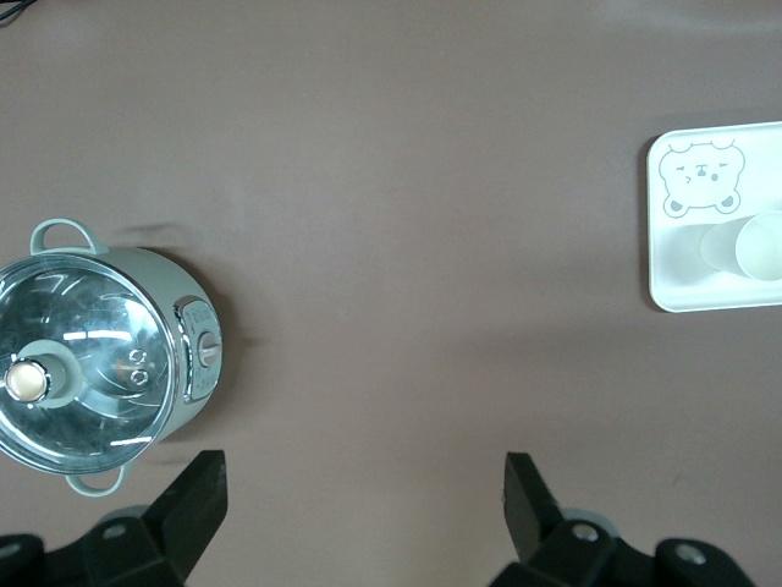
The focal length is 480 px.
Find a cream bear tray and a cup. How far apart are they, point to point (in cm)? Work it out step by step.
Cream bear tray: pixel (715, 177), depth ≈ 57.8 cm
Cup: pixel (742, 247), depth ≈ 53.2 cm
Difference in the image plane ≈ 9.1 cm
Depth difference = 57.8 - 53.2 = 4.6 cm
Total distance = √(difference in the image plane² + depth difference²) = √(9.1² + 4.6²) = 10.2 cm
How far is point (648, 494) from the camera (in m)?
0.626
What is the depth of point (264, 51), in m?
0.587
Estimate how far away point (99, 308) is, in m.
0.556
